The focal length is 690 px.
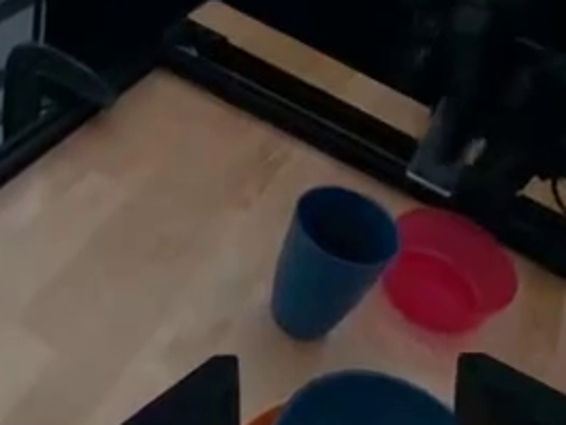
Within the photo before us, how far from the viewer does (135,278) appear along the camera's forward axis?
0.536m

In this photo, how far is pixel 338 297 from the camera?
0.500 metres

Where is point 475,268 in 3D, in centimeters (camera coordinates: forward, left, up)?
(64.5, -18.0, -5.2)

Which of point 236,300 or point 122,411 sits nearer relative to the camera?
point 122,411

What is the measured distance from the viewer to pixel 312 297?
50.5 cm

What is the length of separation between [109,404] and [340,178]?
13.95 inches

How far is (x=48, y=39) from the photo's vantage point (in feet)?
5.567

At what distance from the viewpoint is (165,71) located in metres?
0.752

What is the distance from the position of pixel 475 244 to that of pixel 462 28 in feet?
0.969

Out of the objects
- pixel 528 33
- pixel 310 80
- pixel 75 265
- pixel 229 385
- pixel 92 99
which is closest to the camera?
pixel 229 385

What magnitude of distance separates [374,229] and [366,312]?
0.096m

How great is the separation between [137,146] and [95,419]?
287mm

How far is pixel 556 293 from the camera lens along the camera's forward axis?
693mm

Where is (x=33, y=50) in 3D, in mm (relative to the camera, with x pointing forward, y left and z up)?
(627, 223, 144)

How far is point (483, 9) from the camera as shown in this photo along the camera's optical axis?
396 mm

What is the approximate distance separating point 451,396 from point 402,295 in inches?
3.88

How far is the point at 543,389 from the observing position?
8.8 cm

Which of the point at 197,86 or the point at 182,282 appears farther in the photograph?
the point at 197,86

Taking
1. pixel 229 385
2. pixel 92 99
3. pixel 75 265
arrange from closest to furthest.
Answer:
pixel 229 385, pixel 75 265, pixel 92 99

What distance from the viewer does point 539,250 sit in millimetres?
711

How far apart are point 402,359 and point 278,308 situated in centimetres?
11.5

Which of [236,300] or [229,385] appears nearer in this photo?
[229,385]

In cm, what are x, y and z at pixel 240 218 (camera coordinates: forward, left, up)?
(62.4, 3.8, -0.7)
